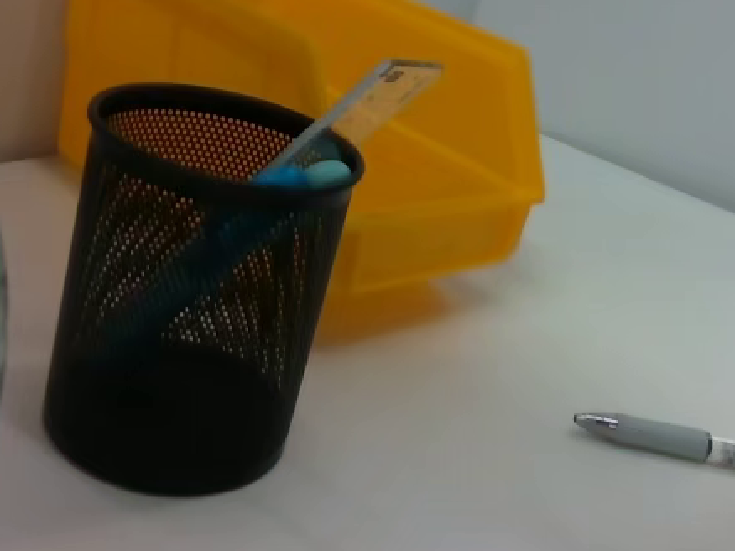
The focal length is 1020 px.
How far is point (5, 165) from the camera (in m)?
0.500
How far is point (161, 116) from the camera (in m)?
0.335
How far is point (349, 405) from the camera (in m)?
0.384
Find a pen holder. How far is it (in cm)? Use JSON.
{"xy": [198, 271], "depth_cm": 28.5}
